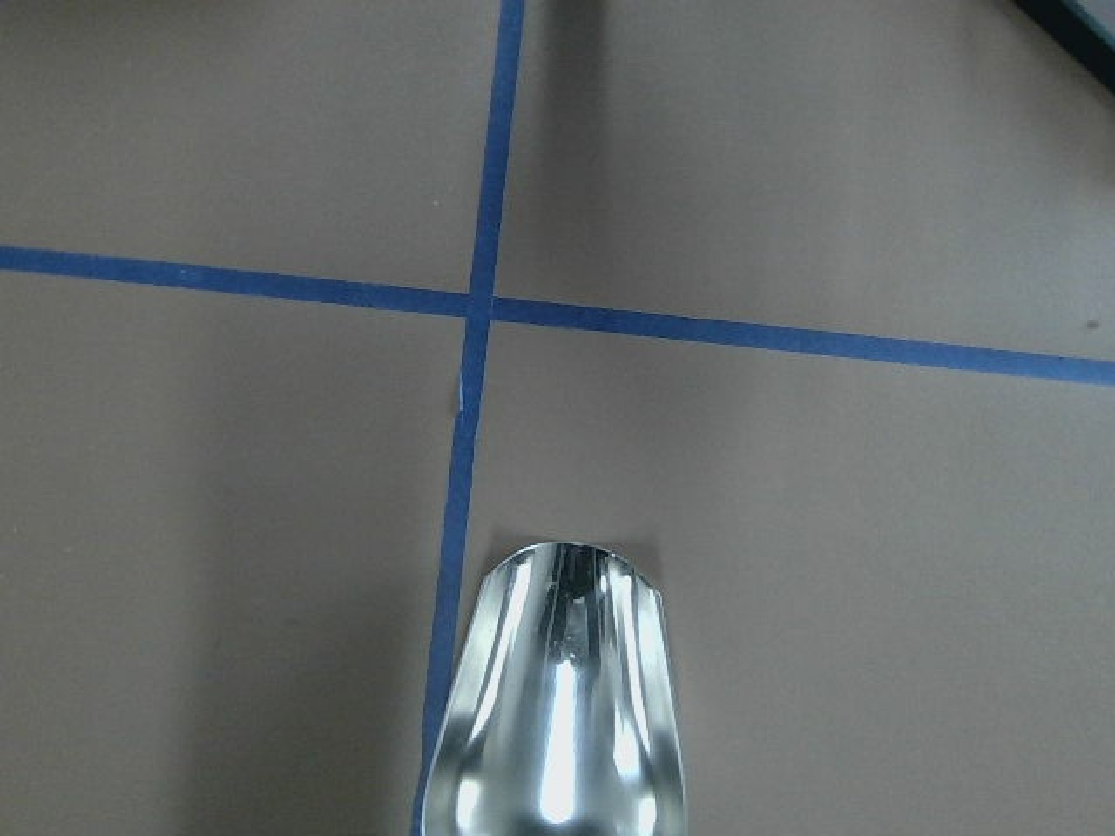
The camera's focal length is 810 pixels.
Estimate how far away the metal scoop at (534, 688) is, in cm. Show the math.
Real size ≈ 8.9 cm
Edge pixels: (452, 688), (673, 688)
Apparent size = 673 - 452 = 221 px
Distance = focal length × real size / apparent size = 810 × 8.9 / 221 = 32.6 cm
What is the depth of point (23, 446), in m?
0.333
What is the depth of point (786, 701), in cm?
34.0
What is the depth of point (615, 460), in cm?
34.0
